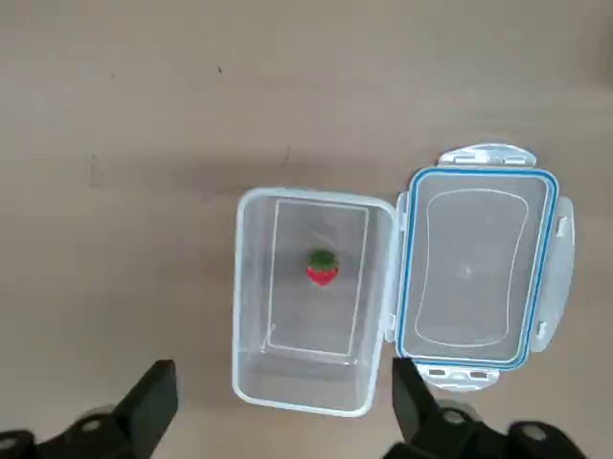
Q: If you swept your gaze across the photo from one side edge to the other, which edge, right or left, should you start from to reach the deep white plastic box at (456, 274) as early as possible?
A: Right
Q: Which way should the wrist camera pan, right or left, to push the deep white plastic box at (456, 274) out of the image soonest?
A: Left
